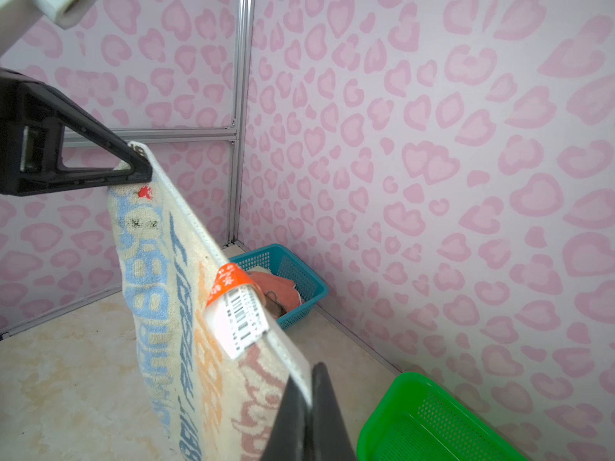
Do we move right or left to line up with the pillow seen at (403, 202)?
I can't tell, because I don't see any pillow.

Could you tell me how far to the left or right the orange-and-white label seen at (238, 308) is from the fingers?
left: 2.7 cm

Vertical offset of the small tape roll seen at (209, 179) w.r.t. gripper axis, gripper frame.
I don't see a small tape roll.

